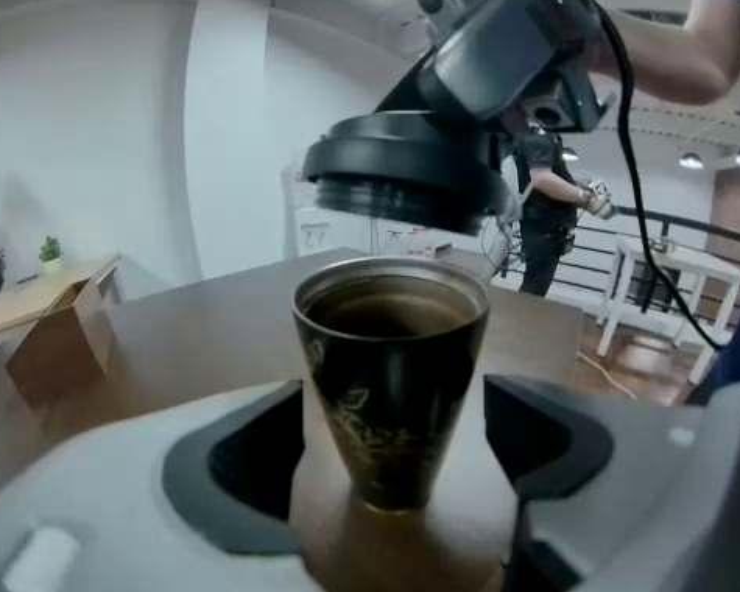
Depth reading at the spot at x=577, y=337?
A: 10.0 cm
B: 17.8 cm
C: 31.6 cm
D: 56.3 cm
C

How far away does the spot at x=505, y=371 sit from the point where this was shot?
A: 27.6 cm
B: 16.0 cm
A

Range to the spot at x=251, y=106?
A: 116.6 cm
B: 69.9 cm
A

